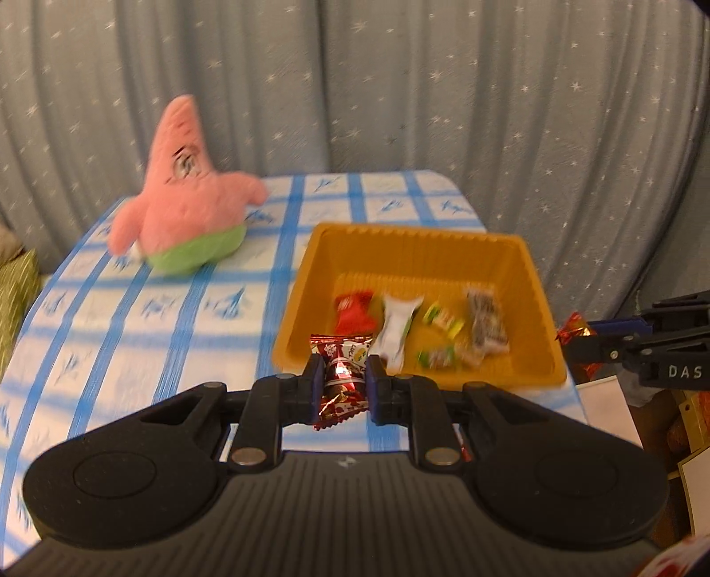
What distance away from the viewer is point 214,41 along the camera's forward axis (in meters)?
0.556

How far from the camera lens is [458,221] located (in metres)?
0.546

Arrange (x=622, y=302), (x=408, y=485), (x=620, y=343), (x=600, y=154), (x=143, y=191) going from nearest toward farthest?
(x=408, y=485)
(x=620, y=343)
(x=143, y=191)
(x=600, y=154)
(x=622, y=302)

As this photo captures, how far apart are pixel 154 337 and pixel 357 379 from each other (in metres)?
0.342

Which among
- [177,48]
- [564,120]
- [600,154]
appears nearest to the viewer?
[177,48]

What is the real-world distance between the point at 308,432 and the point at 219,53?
76.2 cm

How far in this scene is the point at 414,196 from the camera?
615mm

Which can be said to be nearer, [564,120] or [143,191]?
[143,191]

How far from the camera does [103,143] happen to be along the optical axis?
0.616 metres

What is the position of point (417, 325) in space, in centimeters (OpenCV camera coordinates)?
(8.3, 5.2, 38.1)

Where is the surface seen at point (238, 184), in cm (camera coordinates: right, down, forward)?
(-16.0, -14.3, 45.8)

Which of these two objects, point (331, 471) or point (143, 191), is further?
point (143, 191)

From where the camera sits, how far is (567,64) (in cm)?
55.2

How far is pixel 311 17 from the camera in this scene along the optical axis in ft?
1.552

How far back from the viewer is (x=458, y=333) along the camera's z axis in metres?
0.368

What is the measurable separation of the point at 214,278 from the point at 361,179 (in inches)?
14.87

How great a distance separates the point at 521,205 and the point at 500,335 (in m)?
0.689

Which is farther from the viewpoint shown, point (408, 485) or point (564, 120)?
point (564, 120)

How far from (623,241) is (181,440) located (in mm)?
1328

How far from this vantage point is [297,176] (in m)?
0.690

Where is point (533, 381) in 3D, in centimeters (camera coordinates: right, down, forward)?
(16.7, 9.0, 25.2)

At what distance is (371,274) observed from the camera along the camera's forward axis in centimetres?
44.1

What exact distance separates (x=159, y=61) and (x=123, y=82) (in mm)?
105
